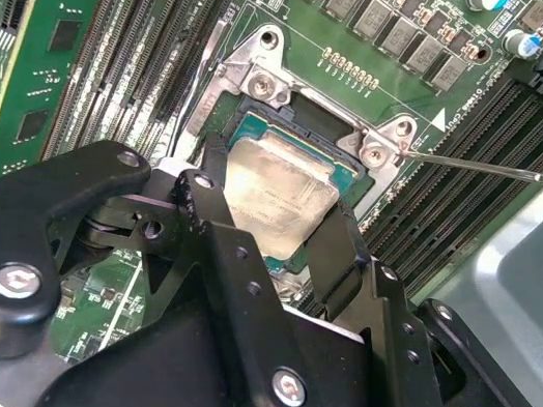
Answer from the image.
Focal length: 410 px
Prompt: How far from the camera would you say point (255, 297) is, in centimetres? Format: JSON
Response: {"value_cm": 7.6}

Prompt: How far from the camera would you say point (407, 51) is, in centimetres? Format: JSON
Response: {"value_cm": 13.2}

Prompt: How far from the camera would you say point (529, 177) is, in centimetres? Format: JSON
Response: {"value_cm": 10.4}

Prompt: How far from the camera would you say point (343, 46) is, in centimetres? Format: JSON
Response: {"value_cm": 13.3}

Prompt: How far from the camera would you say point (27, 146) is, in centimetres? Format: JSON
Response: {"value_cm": 12.6}

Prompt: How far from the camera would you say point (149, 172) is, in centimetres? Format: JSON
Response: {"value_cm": 10.6}

